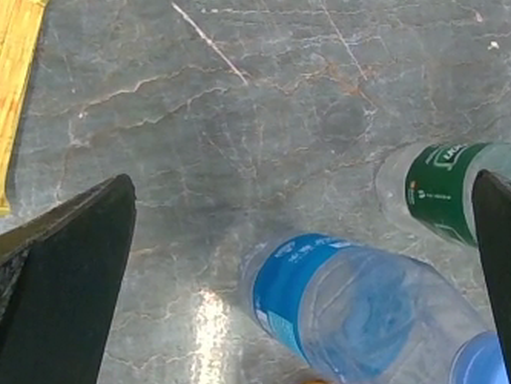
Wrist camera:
To blur out the bottle near (370, 317) for privacy, which half of the image can stay sharp, left or right? -> Left.
If x-coordinates increased from the right edge toward the left edge, would the bottle near (370, 317) have a higher x-coordinate than the blue cap near (479, 378)? -> Yes.
Where would you grab the blue cap near (479, 378), its right or left side, to pull it out toward the nearest side edge of the image? -> Right.
